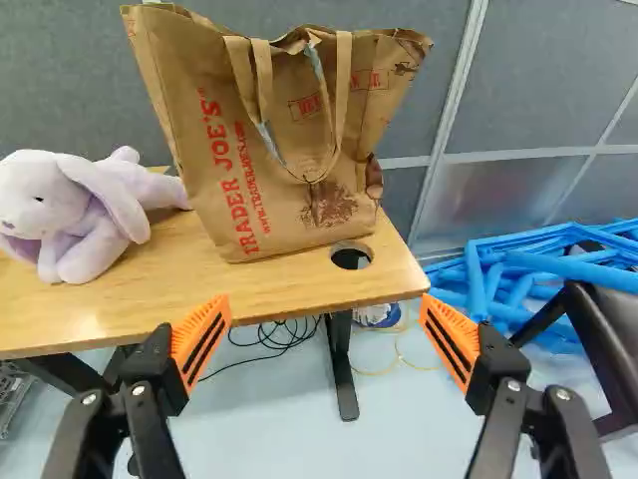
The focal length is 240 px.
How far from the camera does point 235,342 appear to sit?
1.044 metres

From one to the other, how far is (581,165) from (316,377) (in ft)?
5.788

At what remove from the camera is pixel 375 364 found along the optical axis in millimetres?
1004

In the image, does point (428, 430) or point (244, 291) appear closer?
point (244, 291)

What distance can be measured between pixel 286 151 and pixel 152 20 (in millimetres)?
208

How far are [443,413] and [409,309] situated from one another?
18.31 inches

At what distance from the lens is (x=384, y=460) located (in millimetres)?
760

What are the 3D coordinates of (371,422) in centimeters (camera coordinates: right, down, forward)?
(15.5, 61.9, 84.2)

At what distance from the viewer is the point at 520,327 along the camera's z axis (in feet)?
3.309

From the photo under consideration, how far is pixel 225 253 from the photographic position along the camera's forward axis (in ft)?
1.294

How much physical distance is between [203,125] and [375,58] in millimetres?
254

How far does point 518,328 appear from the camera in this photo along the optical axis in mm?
1019

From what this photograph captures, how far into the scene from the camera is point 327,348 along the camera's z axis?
3.433 ft

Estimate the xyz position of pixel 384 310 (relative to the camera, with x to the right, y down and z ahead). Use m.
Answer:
(0.255, 0.281, 1.079)

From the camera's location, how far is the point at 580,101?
1025mm

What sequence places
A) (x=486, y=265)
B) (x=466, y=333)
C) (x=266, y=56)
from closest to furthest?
1. (x=466, y=333)
2. (x=266, y=56)
3. (x=486, y=265)

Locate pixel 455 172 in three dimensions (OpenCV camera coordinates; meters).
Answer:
(0.604, -0.365, 1.125)

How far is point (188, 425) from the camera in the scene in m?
0.799

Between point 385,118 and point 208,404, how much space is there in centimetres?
104.5

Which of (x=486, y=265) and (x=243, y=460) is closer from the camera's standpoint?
(x=243, y=460)

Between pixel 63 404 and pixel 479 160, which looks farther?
pixel 479 160

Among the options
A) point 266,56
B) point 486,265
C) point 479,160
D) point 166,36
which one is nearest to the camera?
point 166,36

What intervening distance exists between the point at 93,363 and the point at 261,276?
3.492ft
